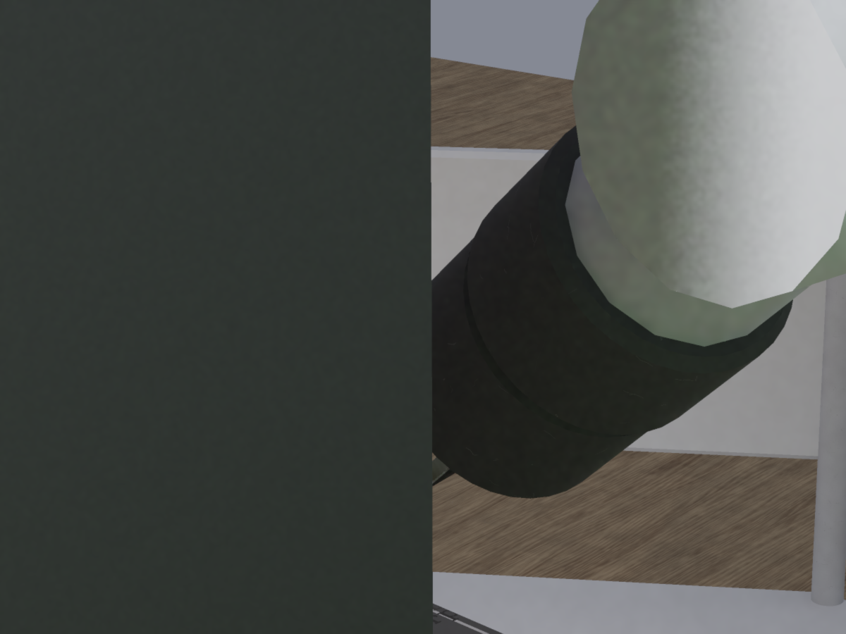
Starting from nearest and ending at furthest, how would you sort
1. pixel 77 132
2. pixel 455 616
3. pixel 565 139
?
pixel 77 132 → pixel 565 139 → pixel 455 616

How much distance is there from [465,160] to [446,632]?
3.848ft

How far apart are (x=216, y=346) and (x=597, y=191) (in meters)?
0.185

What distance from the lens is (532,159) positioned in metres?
2.073

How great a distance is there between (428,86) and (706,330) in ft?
0.701

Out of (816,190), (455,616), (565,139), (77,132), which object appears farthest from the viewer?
(455,616)

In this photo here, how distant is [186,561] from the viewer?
0.393 m

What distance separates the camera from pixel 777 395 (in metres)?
2.107

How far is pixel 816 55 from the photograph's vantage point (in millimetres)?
500

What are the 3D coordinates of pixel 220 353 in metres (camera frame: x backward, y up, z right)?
(-0.386, -0.006, -0.031)

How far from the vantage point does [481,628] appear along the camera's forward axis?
0.938m

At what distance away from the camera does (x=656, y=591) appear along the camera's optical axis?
2.176 m

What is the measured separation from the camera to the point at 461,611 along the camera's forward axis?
2.139 metres

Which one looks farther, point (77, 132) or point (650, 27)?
point (650, 27)

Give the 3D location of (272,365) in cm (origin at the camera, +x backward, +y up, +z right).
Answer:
(-39.1, -0.8, -2.4)

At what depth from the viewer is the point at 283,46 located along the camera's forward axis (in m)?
0.377

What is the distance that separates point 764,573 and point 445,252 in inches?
53.66

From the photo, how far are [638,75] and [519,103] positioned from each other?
5.439 metres

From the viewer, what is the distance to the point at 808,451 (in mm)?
2118

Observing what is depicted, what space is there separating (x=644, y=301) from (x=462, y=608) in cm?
157.9

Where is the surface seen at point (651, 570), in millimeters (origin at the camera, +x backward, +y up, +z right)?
(-3346, -341, 308)

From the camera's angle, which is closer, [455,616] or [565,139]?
[565,139]
